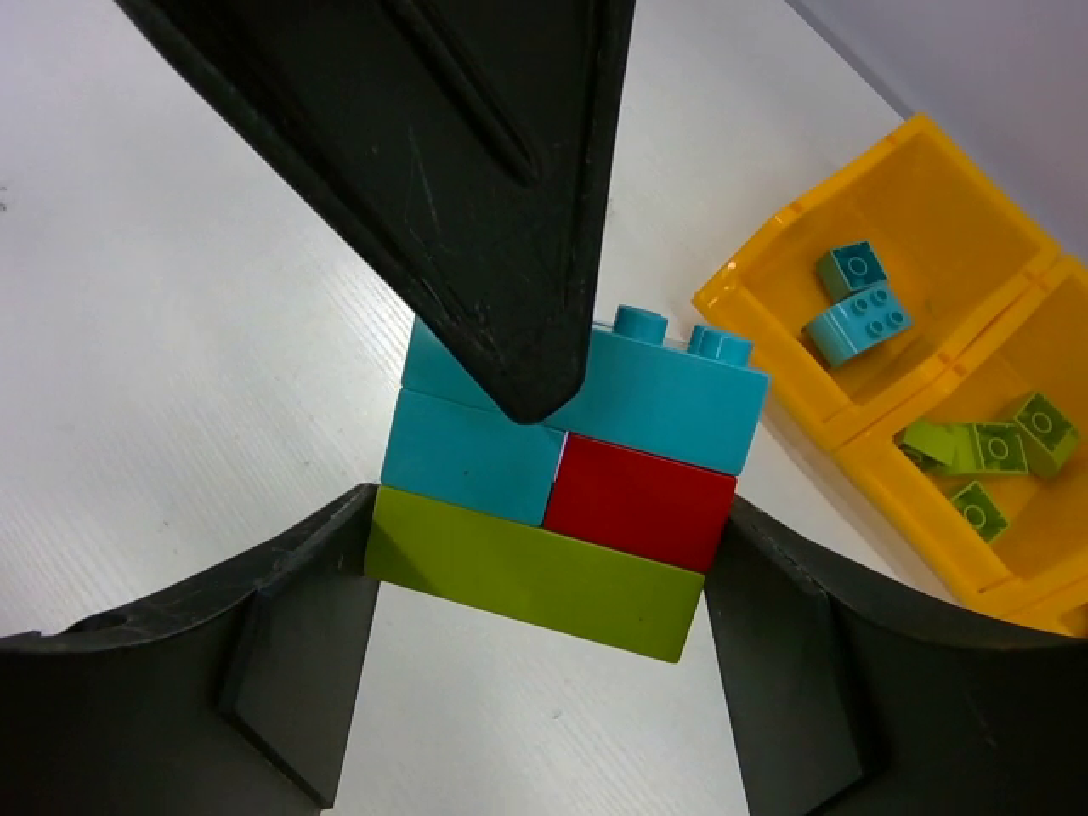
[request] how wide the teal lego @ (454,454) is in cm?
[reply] 1.9 cm.
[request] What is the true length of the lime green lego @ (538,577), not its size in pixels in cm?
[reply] 6.3 cm.
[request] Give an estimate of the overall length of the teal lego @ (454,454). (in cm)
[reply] 3.1 cm.
